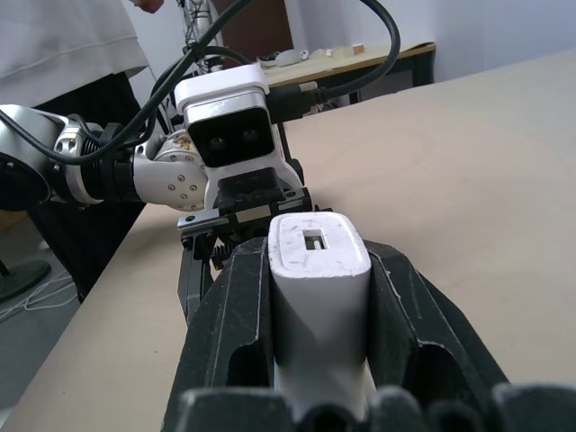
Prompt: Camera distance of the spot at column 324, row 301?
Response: Estimated at 7 cm.

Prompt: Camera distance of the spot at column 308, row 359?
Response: Estimated at 8 cm.

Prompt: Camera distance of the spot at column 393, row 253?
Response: Estimated at 8 cm.

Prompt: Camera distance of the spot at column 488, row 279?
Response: Estimated at 20 cm.

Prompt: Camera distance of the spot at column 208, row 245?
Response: Estimated at 20 cm.

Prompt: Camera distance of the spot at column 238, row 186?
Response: Estimated at 20 cm.

